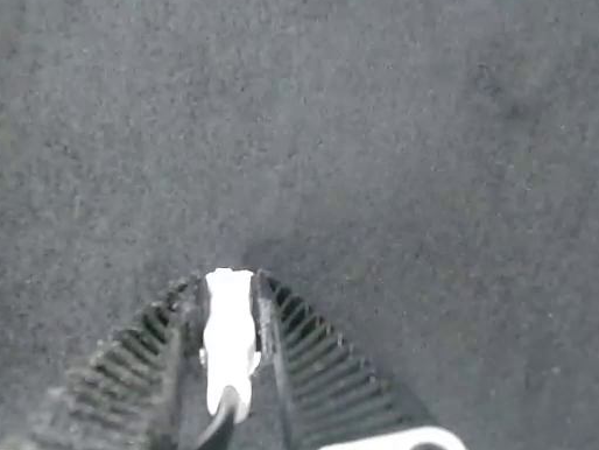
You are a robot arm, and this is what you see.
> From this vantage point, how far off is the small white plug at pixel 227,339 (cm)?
11.4cm.
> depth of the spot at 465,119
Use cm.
13.6cm.
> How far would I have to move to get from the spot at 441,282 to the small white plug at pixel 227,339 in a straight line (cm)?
6.0cm.
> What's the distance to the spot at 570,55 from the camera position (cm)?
13.6cm.
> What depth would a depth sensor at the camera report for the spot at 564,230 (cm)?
14.2cm.
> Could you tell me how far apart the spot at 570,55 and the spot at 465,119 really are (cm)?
3.0cm.
